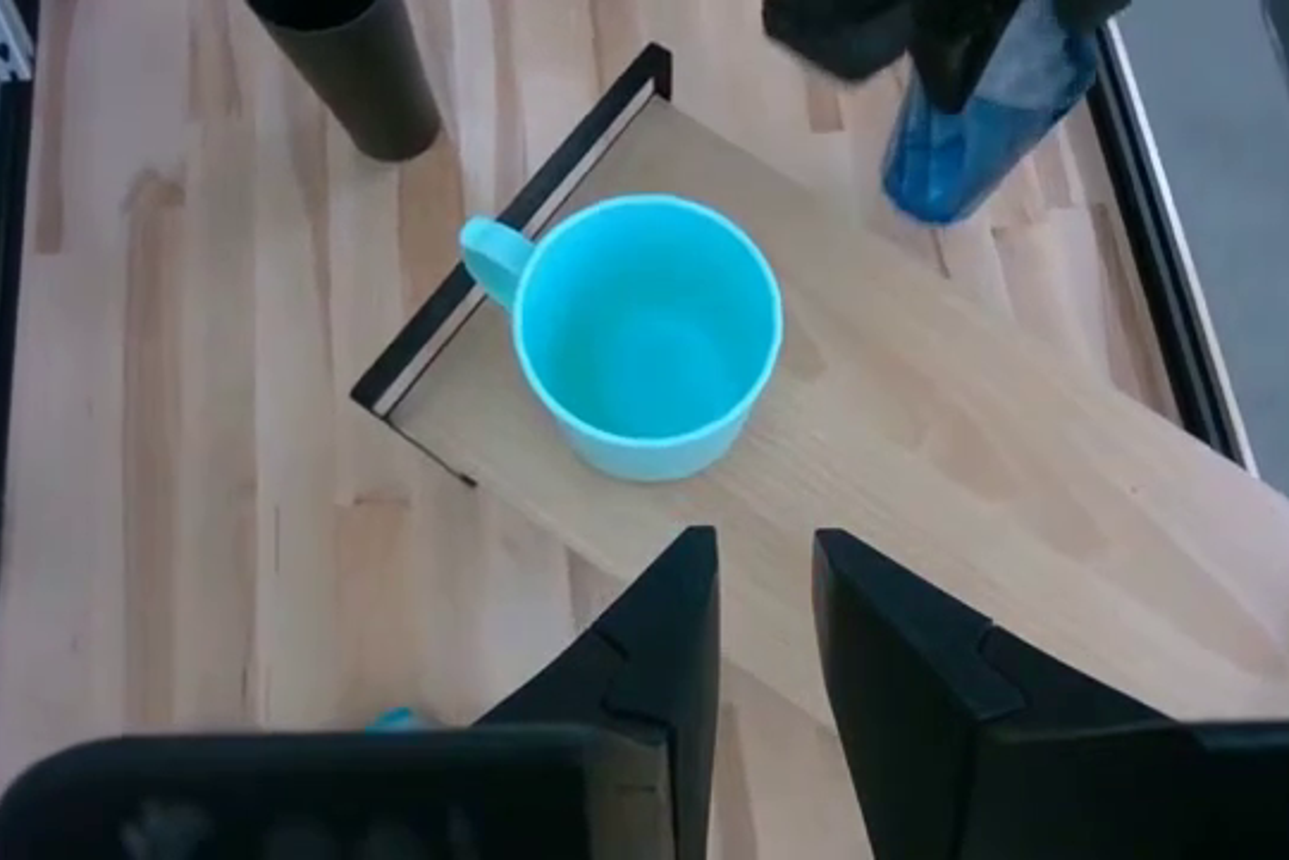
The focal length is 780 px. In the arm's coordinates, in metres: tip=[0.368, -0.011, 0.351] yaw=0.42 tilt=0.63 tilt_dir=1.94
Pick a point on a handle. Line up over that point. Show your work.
Handle: at (492, 247)
Where the gripper would land: (703, 626)
Gap right in the image ≈ -0.079 m
Gap up in the image ≈ 0.119 m
Image right, in the arm's axes = (cos(yaw), sin(yaw)) = (cos(0.42), sin(0.42)) = (0.913, 0.408)
Image up, in the arm's axes = (-sin(yaw), cos(yaw)) = (-0.408, 0.913)
Move = gap right × image right + gap up × image up = -0.079 × (0.913, 0.408) + 0.119 × (-0.408, 0.913) = (-0.121, 0.076) m
Goal = tip + move = (0.368, -0.011) + (-0.121, 0.076) = (0.247, 0.065) m
Distance to move = √((-0.121)² + 0.076²) = 0.143 m
Lined up to begin with (within 0.02 m)? 0.143 ≥ 0.02, so no
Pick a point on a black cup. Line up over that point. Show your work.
Black cup: at (344, 39)
Where the gripper would land: (703, 626)
Gap right in the image ≈ -0.192 m
Gap up in the image ≈ 0.291 m
Image right, in the arm's axes = (cos(yaw), sin(yaw)) = (cos(0.42), sin(0.42)) = (0.913, 0.408)
Image up, in the arm's axes = (-sin(yaw), cos(yaw)) = (-0.408, 0.913)
Move = gap right × image right + gap up × image up = -0.192 × (0.913, 0.408) + 0.291 × (-0.408, 0.913) = (-0.294, 0.187) m
Goal = tip + move = (0.368, -0.011) + (-0.294, 0.187) = (0.074, 0.176) m
Distance to move = √((-0.294)² + 0.187²) = 0.348 m
Lined up to begin with (within 0.02 m)? 0.348 ≥ 0.02, so no
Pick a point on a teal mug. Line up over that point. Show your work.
Teal mug: at (643, 299)
Where the gripper would land: (703, 626)
Gap right in the image ≈ -0.031 m
Gap up in the image ≈ 0.122 m
Image right, in the arm's axes = (cos(yaw), sin(yaw)) = (cos(0.42), sin(0.42)) = (0.913, 0.408)
Image up, in the arm's axes = (-sin(yaw), cos(yaw)) = (-0.408, 0.913)
Move = gap right × image right + gap up × image up = -0.031 × (0.913, 0.408) + 0.122 × (-0.408, 0.913) = (-0.078, 0.099) m
Goal = tip + move = (0.368, -0.011) + (-0.078, 0.099) = (0.290, 0.088) m
Distance to move = √((-0.078)² + 0.099²) = 0.126 m
Lined up to begin with (within 0.02 m)? 0.126 ≥ 0.02, so no
